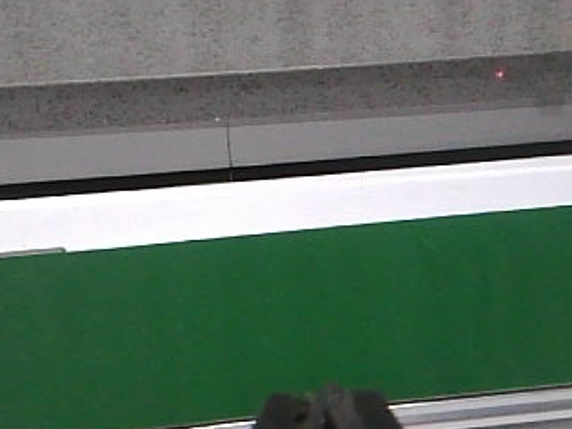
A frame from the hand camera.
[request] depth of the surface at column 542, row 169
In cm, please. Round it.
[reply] Approximately 71 centimetres
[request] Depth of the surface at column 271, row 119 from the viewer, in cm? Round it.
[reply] Approximately 69 centimetres
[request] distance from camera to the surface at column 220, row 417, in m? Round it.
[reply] Approximately 0.41 metres
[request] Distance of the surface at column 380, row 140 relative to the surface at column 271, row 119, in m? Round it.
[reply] Approximately 0.09 metres
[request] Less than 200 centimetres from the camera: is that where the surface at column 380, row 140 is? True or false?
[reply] True
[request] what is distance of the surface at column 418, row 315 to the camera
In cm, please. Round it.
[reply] Approximately 46 centimetres
